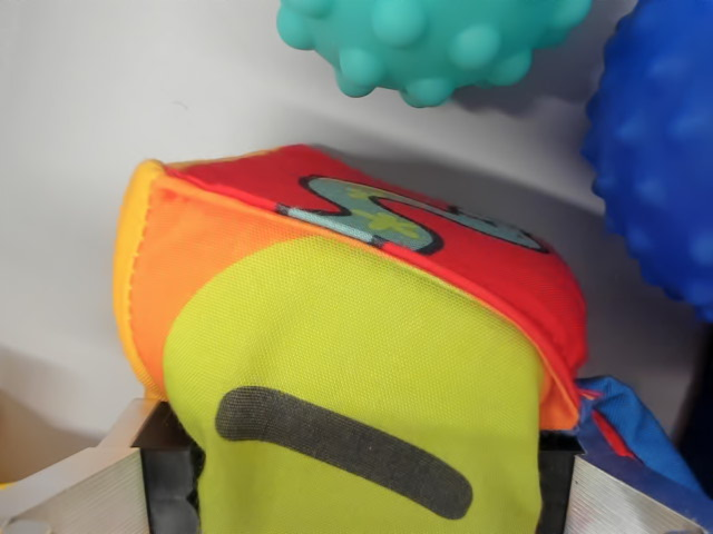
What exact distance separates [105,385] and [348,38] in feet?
0.429

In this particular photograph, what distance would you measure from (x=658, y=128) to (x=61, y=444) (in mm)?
184

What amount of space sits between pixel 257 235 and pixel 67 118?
9.6 centimetres

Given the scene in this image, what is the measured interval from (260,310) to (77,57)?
103 millimetres

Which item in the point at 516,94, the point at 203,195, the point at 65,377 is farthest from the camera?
the point at 65,377

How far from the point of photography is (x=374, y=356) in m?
0.087

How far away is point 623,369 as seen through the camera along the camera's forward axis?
0.545ft

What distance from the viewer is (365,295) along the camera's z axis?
0.087 m

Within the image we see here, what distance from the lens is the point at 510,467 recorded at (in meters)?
0.092

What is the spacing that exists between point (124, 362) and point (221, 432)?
0.316 ft

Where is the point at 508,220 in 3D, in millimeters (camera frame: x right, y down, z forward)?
(39, -13, 155)

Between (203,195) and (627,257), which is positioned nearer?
(203,195)

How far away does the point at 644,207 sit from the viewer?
0.334 feet

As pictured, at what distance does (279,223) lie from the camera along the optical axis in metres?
0.086

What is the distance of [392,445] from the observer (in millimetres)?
88

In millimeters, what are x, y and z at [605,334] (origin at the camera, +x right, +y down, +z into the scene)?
(69, 19, 163)

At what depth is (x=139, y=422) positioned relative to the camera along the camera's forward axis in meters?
0.102

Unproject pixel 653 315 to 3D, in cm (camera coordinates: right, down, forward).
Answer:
(8.2, 1.3, 16.2)

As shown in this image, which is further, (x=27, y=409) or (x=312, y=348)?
(x=27, y=409)

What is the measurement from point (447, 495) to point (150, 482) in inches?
1.95

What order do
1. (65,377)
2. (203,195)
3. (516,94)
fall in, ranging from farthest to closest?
(65,377)
(516,94)
(203,195)

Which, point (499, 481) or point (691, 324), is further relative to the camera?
point (691, 324)

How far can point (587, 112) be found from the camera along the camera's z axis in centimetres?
12.2
